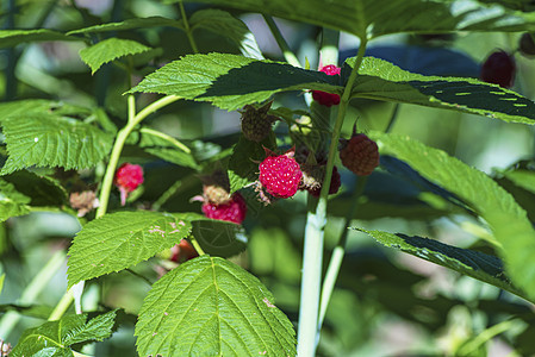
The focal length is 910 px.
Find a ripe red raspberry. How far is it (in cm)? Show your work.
Pixel: (280, 174)
Opposite edges: (268, 150), (288, 196)
Apparent span = √((288 - 268)² + (196 - 150)²) = 50 px
True span ≈ 2.1 cm
Distance from the camera = focal length · true span / apparent span = 910 · 2.1 / 50 = 38.2 cm
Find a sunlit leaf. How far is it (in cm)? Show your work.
Pixel: (450, 257)
Opposite edges: (360, 230), (526, 296)
Apparent span = √((526 - 360)² + (296 - 230)²) = 179 px
True span ≈ 7.1 cm
Distance from the camera = focal length · true span / apparent span = 910 · 7.1 / 179 = 36.1 cm
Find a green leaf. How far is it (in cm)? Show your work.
Pixel: (232, 80)
Opposite edges: (135, 87), (337, 80)
Apparent span = √((337 - 135)² + (87 - 80)²) = 202 px
True span ≈ 7.8 cm
Distance from the camera = focal length · true span / apparent span = 910 · 7.8 / 202 = 35.1 cm
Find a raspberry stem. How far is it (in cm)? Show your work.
Pixel: (120, 145)
Opposite edges: (95, 217), (167, 95)
Apparent span = √((167 - 95)² + (217 - 95)²) = 142 px
True span ≈ 6.7 cm
Distance from the camera = focal length · true span / apparent span = 910 · 6.7 / 142 = 42.9 cm
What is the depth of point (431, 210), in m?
0.570
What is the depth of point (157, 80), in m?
0.354
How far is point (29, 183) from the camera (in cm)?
43.0
